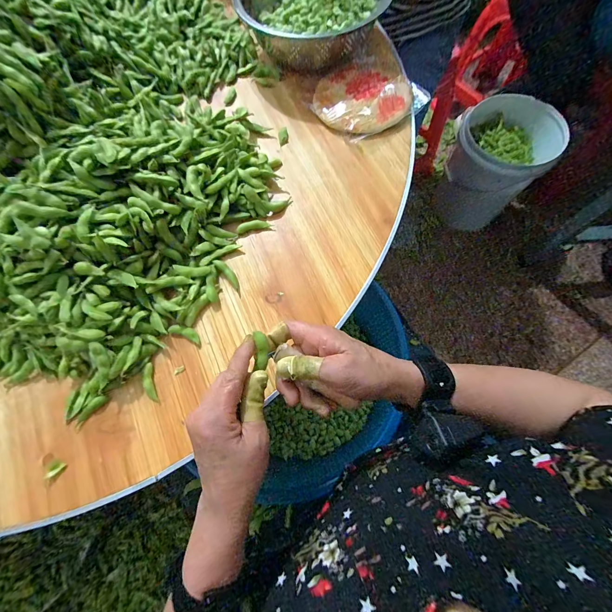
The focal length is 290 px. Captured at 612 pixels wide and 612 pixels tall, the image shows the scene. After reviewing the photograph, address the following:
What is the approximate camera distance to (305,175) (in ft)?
1.389

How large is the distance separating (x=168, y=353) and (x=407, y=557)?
0.302m

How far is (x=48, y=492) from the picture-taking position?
0.309 meters

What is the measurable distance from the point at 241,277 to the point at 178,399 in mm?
162

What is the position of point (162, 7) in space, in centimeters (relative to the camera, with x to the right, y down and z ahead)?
(-25.3, -52.4, 51.5)

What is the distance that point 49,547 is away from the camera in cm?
67.1

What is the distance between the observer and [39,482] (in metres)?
0.311

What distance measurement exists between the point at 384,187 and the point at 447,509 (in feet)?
1.236

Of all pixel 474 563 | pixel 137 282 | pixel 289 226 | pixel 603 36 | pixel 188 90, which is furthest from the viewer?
pixel 603 36

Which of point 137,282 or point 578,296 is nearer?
point 137,282

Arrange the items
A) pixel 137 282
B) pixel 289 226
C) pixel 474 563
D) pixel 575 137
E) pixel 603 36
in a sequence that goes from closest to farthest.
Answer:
pixel 474 563 < pixel 137 282 < pixel 289 226 < pixel 603 36 < pixel 575 137

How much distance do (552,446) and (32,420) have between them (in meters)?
0.504

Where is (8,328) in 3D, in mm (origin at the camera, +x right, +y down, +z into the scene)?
(-339, 26, 334)

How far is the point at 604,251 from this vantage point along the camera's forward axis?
110.5 centimetres

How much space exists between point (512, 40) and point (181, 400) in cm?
172.6

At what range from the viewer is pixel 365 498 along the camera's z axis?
261 millimetres

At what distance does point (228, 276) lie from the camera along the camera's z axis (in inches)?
14.57

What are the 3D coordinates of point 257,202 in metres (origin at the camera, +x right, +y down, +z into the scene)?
(-0.066, -0.139, 0.393)

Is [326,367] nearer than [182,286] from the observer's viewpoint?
Yes

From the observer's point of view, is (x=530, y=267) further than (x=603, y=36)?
Yes

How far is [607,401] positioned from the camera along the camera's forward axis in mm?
280

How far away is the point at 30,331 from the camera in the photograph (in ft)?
1.114

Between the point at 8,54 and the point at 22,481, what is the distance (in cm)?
47.5
